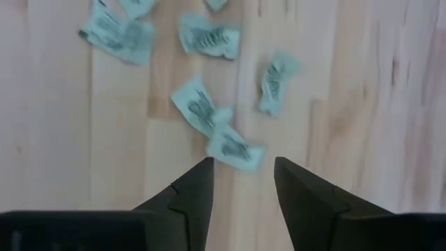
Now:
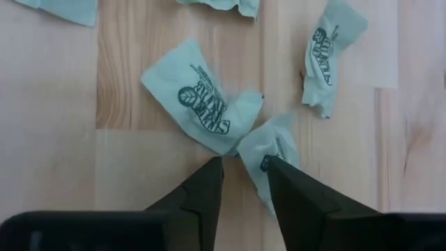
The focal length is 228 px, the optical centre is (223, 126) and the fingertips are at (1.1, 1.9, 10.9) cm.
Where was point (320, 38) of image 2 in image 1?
[272, 71]
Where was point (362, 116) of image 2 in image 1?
[299, 116]
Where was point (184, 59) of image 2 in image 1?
[192, 87]
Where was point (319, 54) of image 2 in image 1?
[271, 81]
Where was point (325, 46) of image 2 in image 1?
[275, 76]
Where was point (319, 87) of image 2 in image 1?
[269, 101]
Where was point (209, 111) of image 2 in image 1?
[204, 116]
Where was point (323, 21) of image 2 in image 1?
[274, 62]
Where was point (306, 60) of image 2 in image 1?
[262, 84]
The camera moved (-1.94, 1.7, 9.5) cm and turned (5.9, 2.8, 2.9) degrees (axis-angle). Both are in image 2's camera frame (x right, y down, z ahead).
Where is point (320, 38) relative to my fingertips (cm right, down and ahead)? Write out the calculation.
Same point in image 1: (272, 71)
Lens distortion: small
Corrected for the turn = (272, 71) rotated by (-5.9, -2.8, -2.9) degrees = (257, 94)
Disparity in x = 257 − 320 = -63 px
Pixels from centre = 257 − 223 = 34 px
Depth = (focal length × move right − pixels from centre × move ahead) ÷ disparity = (228 × (-1.94) − 34 × 9.5) ÷ (-63) = (-442.32 − 323) ÷ (-63) = -765.32 ÷ (-63) = 12.1 cm
Right of the camera = (x − centre x) × depth ÷ focal length = (320 − 223) × 12.1 ÷ 228 = 5.1 cm
Down from the camera = (y − centre y) × depth ÷ focal length = (38 − 126) × 12.1 ÷ 228 = -4.7 cm
From the fingertips = (right, down, depth) − fingertips = (5.1, -4.7, 12.1) − (1.1, 1.9, 10.9) = (4.0, -6.6, 1.2) cm
If I closed now, would that point be between the fingertips? no
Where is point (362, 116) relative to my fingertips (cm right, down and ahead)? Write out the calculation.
Same point in image 1: (299, 116)
Lens distortion: small
Corrected for the turn = (299, 116) rotated by (-5.9, -2.8, -2.9) degrees = (287, 136)
Disparity in x = 287 − 362 = -75 px
Pixels from centre = 287 − 223 = 64 px
Depth = (focal length × move right − pixels from centre × move ahead) ÷ disparity = (228 × (-1.94) − 64 × 9.5) ÷ (-75) = (-442.32 − 608) ÷ (-75) = -1050.32 ÷ (-75) = 14.0 cm
Right of the camera = (x − centre x) × depth ÷ focal length = (362 − 223) × 14.0 ÷ 228 = 8.5 cm
Down from the camera = (y − centre y) × depth ÷ focal length = (116 − 126) × 14.0 ÷ 228 = -0.6 cm
From the fingertips = (right, down, depth) − fingertips = (8.5, -0.6, 14.0) − (1.1, 1.9, 10.9) = (7.4, -2.5, 3.1) cm
If I closed now, would that point be between the fingertips? no
